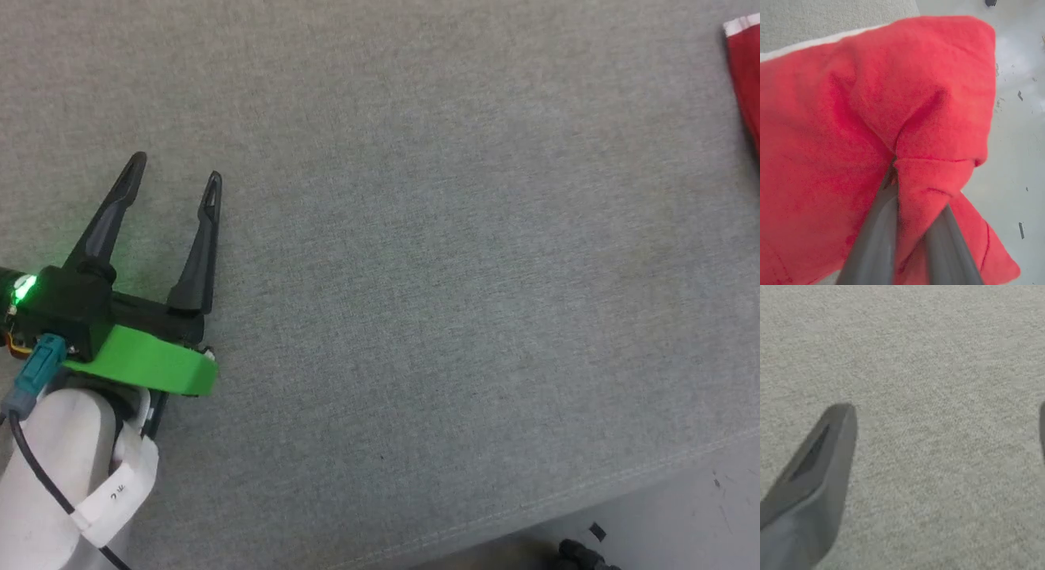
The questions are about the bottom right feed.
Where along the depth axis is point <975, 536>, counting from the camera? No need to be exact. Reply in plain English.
122 mm.
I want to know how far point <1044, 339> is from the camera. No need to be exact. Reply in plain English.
207 mm or so.
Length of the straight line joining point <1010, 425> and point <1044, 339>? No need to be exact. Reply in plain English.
approx 69 mm
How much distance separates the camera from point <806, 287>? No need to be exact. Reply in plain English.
Roughly 237 mm from the viewpoint.
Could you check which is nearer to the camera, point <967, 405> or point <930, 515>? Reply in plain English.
Point <930, 515>, by the look of it.
